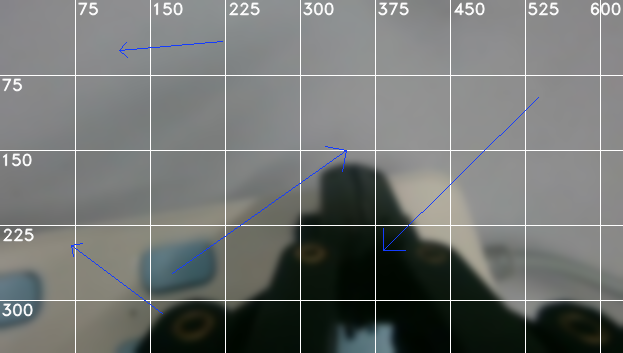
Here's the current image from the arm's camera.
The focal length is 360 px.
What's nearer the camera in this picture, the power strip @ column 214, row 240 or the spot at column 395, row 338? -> The spot at column 395, row 338
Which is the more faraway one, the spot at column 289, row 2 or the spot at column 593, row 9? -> The spot at column 593, row 9
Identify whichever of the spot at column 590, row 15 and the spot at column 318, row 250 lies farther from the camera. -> The spot at column 590, row 15
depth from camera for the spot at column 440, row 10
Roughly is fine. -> About 0.19 m
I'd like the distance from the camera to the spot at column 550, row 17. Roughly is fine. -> About 0.20 m
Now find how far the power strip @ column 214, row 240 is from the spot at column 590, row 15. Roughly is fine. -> About 0.24 m
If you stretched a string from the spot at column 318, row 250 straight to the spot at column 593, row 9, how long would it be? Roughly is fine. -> About 0.24 m
